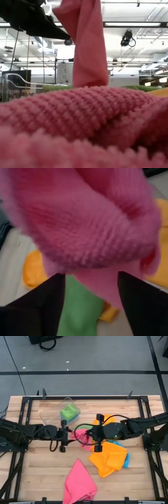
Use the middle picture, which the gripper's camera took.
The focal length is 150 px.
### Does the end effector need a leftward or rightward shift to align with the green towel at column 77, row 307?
left

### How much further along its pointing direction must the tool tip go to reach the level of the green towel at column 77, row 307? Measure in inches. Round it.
about 5 in

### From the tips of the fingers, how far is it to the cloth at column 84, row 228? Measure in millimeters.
about 38 mm

